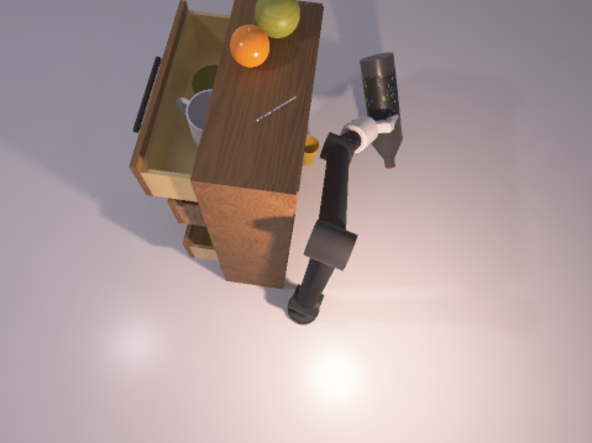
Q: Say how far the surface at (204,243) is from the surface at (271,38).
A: My estimate is 21.5 inches.
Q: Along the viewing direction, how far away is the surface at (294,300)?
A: Roughly 40.8 inches from the viewpoint.
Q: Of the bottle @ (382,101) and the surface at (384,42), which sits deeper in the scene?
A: The surface at (384,42) is the farther one.
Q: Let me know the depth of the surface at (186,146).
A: Approximately 30.9 inches.
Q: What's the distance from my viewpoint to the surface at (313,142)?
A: Approximately 51.4 inches.
